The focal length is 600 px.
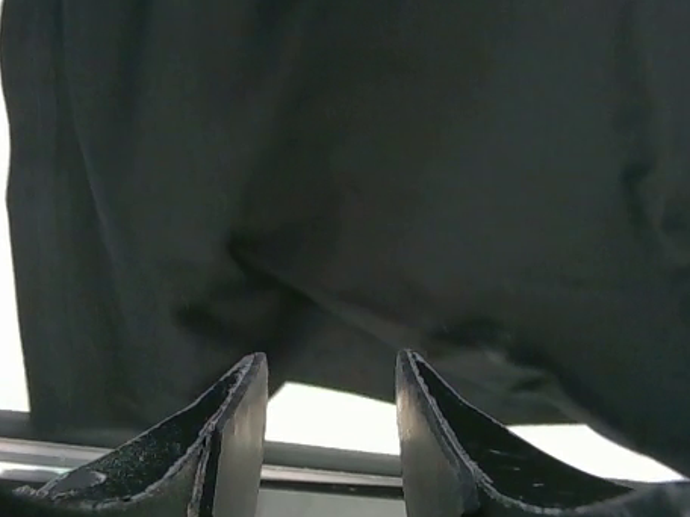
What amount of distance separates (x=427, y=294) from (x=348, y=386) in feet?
0.252

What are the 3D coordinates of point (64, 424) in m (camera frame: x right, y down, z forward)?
(-0.153, 0.090, 0.313)

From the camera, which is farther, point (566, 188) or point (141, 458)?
point (566, 188)

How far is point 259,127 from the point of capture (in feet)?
0.846

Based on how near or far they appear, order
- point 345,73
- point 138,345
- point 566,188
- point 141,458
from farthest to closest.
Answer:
point 566,188
point 138,345
point 345,73
point 141,458

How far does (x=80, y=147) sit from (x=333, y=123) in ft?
0.357

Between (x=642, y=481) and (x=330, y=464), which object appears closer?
(x=330, y=464)

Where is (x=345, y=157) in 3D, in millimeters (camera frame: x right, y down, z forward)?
(0, -46, 276)

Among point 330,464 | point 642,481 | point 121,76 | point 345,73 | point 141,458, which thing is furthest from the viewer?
point 642,481

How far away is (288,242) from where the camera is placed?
11.35 inches

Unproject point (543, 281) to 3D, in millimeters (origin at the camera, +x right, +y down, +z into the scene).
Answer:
(109, 13, 327)

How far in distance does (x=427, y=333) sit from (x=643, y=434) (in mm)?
176

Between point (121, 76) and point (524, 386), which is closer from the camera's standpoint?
point (121, 76)

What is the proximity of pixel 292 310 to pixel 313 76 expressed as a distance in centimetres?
11.9

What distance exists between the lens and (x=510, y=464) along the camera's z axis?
0.080 m

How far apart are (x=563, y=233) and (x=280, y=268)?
15.2 cm

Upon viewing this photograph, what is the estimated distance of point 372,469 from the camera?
0.388m

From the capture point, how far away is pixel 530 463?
0.082 meters

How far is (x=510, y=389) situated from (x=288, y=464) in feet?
0.480

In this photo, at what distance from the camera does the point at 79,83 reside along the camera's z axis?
239 mm

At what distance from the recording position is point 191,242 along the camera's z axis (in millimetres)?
266

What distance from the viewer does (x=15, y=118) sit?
242 millimetres

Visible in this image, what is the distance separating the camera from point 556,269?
326 millimetres
